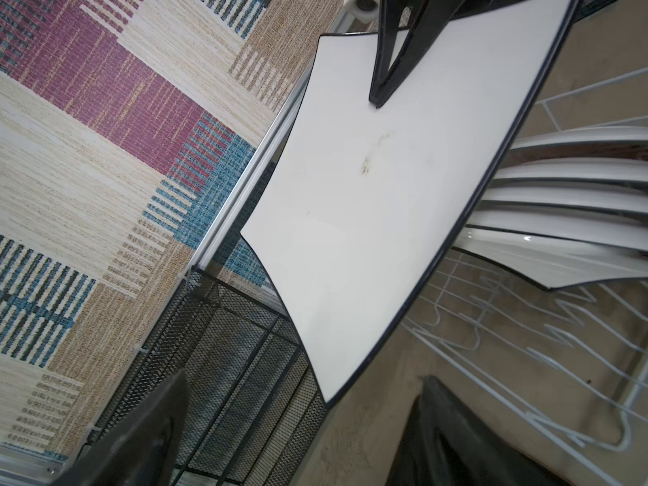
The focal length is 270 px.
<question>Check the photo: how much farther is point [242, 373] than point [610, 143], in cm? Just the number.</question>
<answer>31.9</answer>
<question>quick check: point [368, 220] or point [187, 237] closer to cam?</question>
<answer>point [368, 220]</answer>
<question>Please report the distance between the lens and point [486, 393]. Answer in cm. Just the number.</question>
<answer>36.6</answer>
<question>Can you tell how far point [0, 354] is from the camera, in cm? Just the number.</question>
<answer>39.9</answer>
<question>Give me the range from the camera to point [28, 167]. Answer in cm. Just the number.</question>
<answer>38.0</answer>
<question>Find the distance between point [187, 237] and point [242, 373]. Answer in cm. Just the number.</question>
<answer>27.6</answer>
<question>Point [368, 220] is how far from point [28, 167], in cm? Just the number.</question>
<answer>53.5</answer>
